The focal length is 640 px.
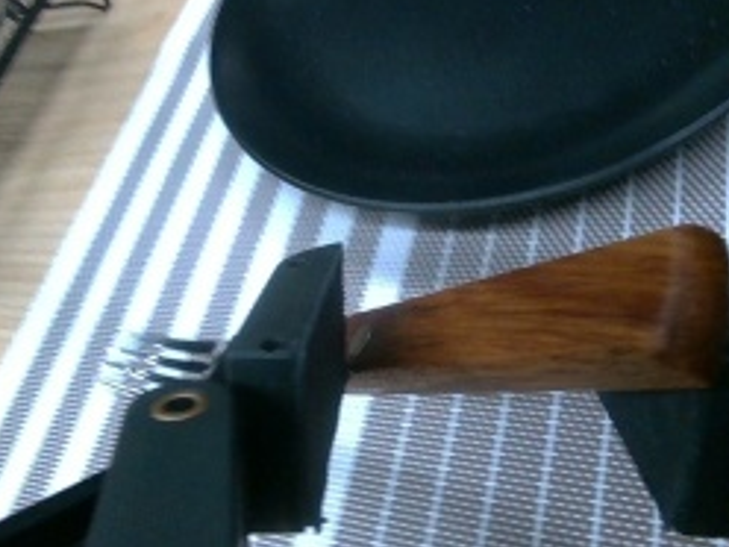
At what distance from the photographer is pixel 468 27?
225 mm

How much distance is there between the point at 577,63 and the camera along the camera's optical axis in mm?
199

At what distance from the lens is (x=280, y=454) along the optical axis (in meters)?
0.078

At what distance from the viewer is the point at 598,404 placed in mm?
155

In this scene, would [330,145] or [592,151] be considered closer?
[592,151]

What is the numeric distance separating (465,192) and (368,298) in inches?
1.84

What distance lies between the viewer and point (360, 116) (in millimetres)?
221

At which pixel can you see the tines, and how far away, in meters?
[145, 354], 0.217 meters

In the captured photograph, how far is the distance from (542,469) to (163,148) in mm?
200

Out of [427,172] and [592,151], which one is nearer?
[592,151]

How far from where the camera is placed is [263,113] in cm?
22.2

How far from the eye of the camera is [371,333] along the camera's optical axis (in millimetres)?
109

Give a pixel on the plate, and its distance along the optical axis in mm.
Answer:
(521,36), 214 mm

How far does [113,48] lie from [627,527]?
31.3 cm

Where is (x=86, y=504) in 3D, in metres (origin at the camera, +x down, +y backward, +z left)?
(0.025, -0.071, 0.030)

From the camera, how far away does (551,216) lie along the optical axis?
185 millimetres

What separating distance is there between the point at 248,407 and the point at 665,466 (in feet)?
0.174

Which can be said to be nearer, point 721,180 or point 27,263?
point 721,180

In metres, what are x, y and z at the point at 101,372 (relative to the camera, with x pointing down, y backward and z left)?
(0.034, -0.225, 0.089)

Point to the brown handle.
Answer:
[542, 316]
